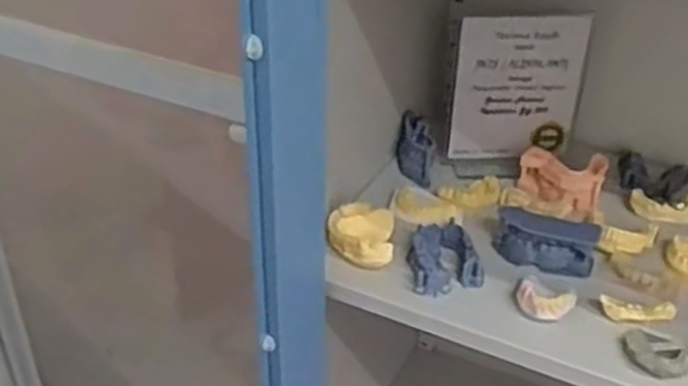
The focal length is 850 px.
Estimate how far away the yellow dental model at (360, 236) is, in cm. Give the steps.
Edges: (325, 232), (394, 232)
Actual span ≈ 6.3 cm
Span in pixels = 394 - 325 = 69 px
Distance from the camera = focal length · actual span / span in pixels = 850 · 6.3 / 69 = 77.6 cm
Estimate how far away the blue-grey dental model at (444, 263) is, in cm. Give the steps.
Edges: (427, 223), (442, 295)
Actual span ≈ 6.7 cm
Span in pixels = √((442 - 427)² + (295 - 223)²) = 74 px
Distance from the camera = focal length · actual span / span in pixels = 850 · 6.7 / 74 = 77.0 cm
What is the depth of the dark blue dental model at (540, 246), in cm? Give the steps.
Edges: (495, 232), (594, 253)
Actual span ≈ 9.5 cm
Span in pixels = √((594 - 495)² + (253 - 232)²) = 101 px
Distance from the camera = focal length · actual span / span in pixels = 850 · 9.5 / 101 = 80.0 cm
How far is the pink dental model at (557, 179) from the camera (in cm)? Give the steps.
Edges: (516, 178), (602, 189)
Actual span ≈ 8.9 cm
Span in pixels = √((602 - 516)² + (189 - 178)²) = 87 px
Distance from the camera = focal length · actual span / span in pixels = 850 · 8.9 / 87 = 87.0 cm
